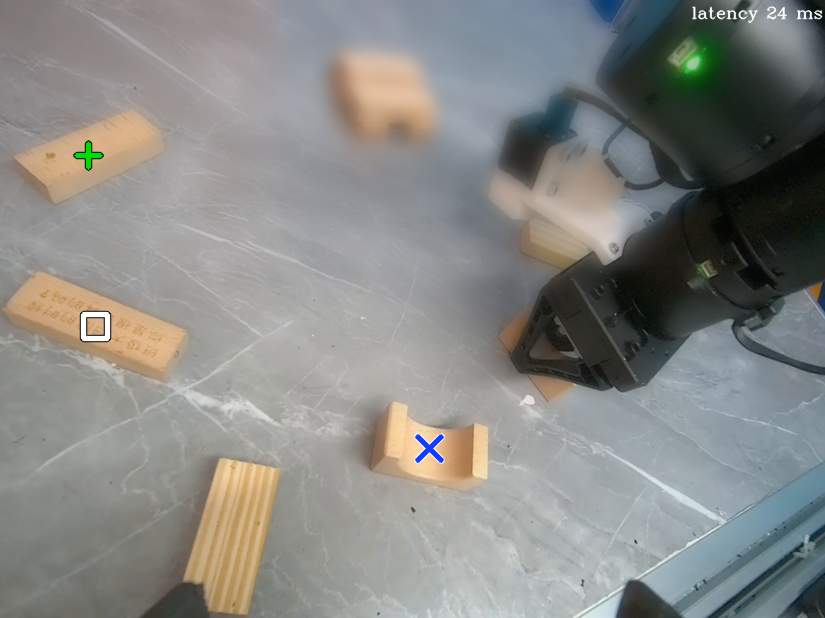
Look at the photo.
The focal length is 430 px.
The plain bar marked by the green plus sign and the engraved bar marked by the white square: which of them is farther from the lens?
The plain bar.
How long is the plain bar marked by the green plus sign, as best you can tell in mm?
~76 mm.
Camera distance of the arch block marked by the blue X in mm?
~251 mm.
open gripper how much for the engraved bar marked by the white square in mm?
~27 mm.
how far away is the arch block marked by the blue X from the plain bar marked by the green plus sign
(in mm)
~255 mm.
